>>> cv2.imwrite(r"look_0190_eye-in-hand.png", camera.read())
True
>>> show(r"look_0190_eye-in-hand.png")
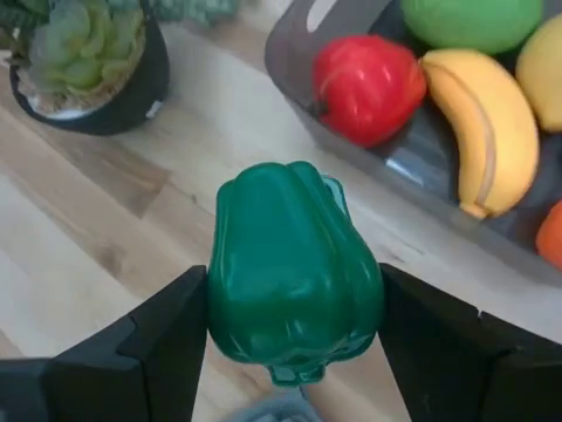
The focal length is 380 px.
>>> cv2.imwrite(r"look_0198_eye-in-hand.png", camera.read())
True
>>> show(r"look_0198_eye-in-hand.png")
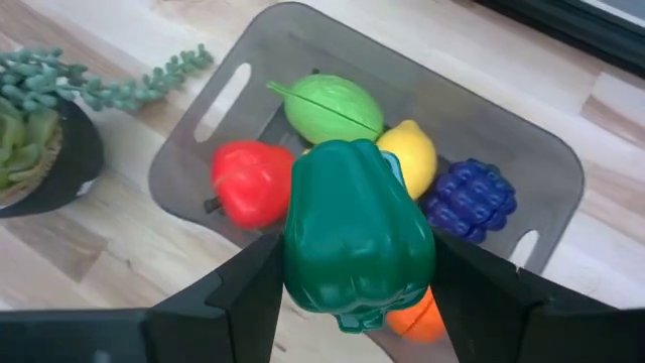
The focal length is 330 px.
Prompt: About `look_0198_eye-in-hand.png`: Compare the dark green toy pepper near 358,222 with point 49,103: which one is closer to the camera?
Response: The dark green toy pepper near 358,222

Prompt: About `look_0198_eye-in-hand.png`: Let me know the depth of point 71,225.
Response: About 0.261 m

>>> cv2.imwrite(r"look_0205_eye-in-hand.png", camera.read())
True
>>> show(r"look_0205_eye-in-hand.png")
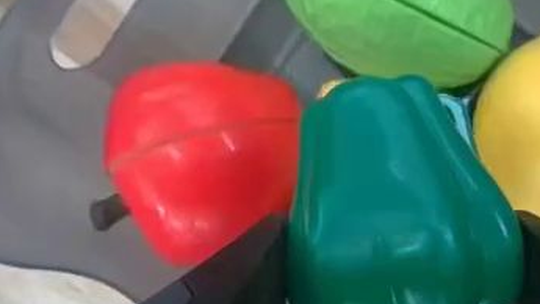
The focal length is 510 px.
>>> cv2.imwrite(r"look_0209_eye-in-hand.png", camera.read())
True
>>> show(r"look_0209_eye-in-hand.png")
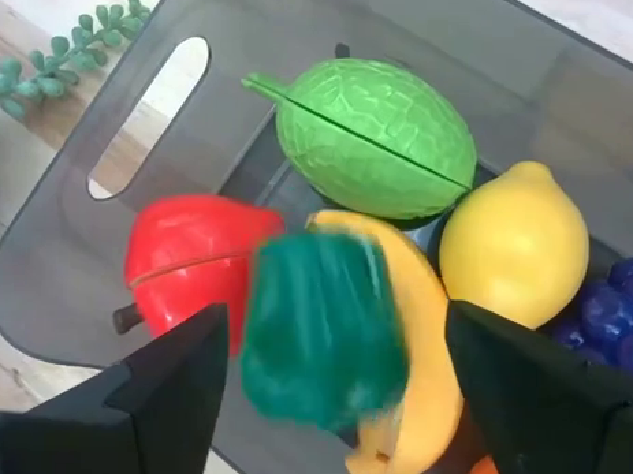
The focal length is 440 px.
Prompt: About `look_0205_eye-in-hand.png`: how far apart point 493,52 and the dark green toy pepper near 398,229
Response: About 0.075 m

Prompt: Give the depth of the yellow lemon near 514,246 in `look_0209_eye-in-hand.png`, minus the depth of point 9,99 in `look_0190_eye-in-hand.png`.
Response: -0.168 m

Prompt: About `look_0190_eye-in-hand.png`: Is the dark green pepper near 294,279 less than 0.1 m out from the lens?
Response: Yep

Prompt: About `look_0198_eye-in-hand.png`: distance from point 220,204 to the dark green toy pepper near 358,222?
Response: About 0.142 m

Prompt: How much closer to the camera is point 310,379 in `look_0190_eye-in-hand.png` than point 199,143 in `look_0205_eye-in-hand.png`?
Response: 0.035 m

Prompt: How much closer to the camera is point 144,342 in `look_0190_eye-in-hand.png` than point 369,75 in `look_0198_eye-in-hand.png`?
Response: 0.146 m

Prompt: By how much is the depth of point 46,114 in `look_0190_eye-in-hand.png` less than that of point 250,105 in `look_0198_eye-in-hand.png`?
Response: 0.048 m

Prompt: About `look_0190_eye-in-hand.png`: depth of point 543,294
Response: About 0.210 m

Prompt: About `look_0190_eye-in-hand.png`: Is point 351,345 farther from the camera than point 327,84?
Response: Nope

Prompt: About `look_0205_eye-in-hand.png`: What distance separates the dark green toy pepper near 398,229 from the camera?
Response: About 0.081 m

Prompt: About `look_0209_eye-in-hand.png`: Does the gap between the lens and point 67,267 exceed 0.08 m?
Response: Yep

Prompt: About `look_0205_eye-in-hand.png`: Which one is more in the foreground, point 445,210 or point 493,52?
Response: Point 445,210

